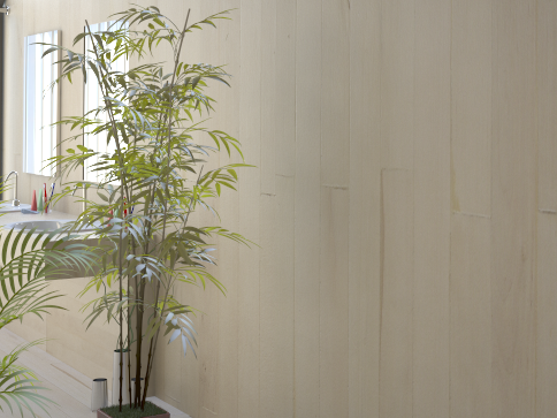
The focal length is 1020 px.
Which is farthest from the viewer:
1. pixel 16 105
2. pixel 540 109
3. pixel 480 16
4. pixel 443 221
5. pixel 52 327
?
pixel 16 105

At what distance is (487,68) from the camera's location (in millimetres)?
2904

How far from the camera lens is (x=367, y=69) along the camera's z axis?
11.2ft

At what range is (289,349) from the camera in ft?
13.0

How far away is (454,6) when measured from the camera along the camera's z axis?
9.90 feet

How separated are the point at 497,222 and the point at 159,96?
1.36 meters

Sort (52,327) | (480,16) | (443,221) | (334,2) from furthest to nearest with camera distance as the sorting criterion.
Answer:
(52,327)
(334,2)
(443,221)
(480,16)

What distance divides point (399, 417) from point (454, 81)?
43.8 inches

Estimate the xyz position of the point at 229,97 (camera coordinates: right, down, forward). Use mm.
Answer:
(-205, -470, 4297)

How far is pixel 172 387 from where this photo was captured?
4.89m

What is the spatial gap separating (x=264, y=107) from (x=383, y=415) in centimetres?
131

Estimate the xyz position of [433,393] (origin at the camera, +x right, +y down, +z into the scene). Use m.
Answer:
(0.48, 0.57, 3.20)

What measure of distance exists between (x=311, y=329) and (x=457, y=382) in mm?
828

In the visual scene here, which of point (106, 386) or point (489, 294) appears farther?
point (106, 386)

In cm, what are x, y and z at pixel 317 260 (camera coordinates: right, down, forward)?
(14, 19, 375)

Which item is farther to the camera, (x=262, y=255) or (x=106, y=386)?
(x=106, y=386)

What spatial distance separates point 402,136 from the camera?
3274 millimetres

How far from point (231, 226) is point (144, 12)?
3.76 feet

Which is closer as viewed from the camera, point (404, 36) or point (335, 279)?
point (404, 36)

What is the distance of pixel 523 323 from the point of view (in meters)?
2.84

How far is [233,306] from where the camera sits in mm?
4332

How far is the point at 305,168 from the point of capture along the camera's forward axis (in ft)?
12.5

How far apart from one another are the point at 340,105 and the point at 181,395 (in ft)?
6.03
